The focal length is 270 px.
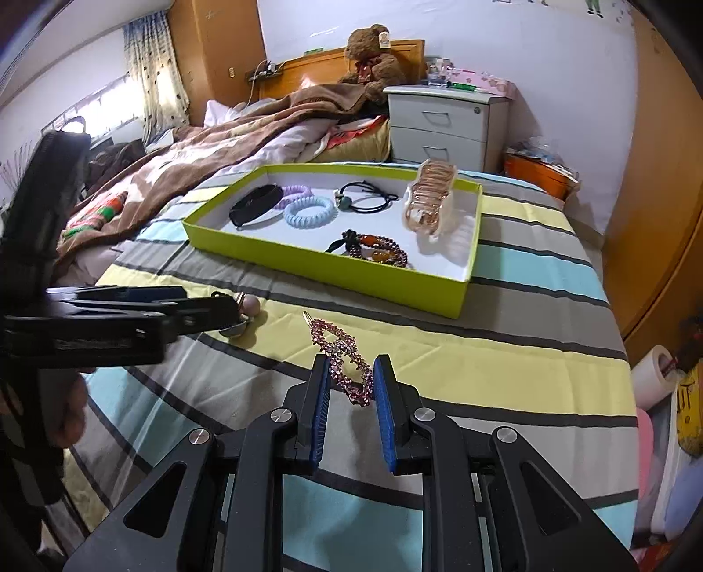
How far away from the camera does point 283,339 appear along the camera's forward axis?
16.9 centimetres

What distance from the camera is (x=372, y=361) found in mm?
152

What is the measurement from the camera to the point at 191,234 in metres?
0.243

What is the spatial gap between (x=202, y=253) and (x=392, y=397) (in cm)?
24.7

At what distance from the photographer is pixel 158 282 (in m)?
0.229

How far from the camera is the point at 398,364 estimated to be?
14.8 centimetres

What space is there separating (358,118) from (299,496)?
3.893 feet

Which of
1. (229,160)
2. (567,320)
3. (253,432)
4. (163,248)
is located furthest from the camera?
(229,160)

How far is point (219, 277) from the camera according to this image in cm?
22.0

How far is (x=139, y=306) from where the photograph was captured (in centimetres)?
9.4

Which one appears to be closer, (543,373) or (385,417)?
(385,417)

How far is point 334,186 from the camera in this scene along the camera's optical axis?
30.2 cm

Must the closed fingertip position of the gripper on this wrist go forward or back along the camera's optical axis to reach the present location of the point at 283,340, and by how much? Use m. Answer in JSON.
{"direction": "forward", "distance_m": 0.039}

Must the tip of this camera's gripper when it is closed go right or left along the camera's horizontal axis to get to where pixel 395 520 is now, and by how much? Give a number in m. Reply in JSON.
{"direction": "right", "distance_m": 0.020}

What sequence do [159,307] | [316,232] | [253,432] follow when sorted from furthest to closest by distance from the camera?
1. [316,232]
2. [159,307]
3. [253,432]

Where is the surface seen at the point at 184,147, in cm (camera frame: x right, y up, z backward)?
(-102.2, 91.2, -125.7)

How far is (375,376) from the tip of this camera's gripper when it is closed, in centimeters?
2.2

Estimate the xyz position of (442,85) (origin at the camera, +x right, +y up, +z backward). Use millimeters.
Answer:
(375, 847, -799)

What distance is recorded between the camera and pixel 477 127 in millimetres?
693

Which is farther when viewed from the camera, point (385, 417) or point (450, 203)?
point (450, 203)

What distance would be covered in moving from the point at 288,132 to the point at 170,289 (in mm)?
756

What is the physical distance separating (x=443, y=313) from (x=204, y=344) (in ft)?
0.543

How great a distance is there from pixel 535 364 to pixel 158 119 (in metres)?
3.012

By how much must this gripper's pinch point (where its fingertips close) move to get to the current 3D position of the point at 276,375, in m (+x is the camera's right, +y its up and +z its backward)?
(-0.045, -0.011, -0.023)

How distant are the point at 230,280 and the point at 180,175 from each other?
664mm

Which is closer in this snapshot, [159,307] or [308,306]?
[159,307]

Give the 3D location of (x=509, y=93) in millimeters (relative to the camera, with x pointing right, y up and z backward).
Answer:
(669, 847, -745)
